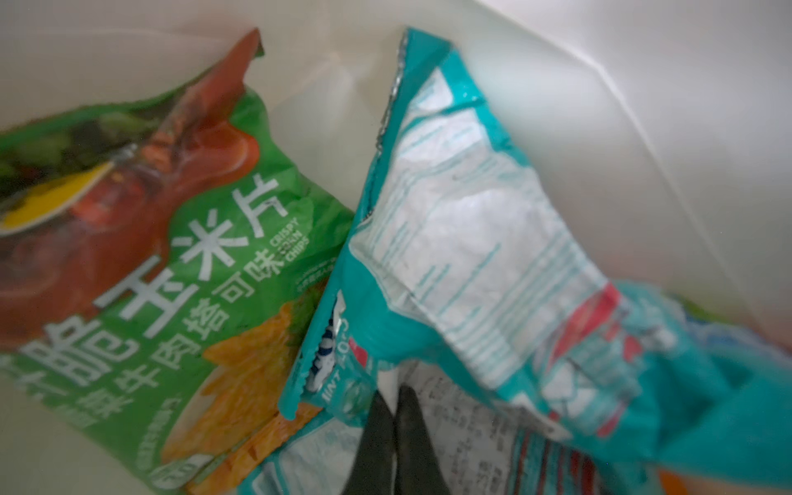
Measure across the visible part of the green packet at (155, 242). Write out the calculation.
Actual size ≈ 13.2 cm
Edge pixels: (100, 106), (249, 471)
Size in the image = √((249 - 100)² + (471 - 106)²) = 394 px
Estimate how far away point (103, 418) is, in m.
0.08
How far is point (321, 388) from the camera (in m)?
0.10
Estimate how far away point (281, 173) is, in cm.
8.9
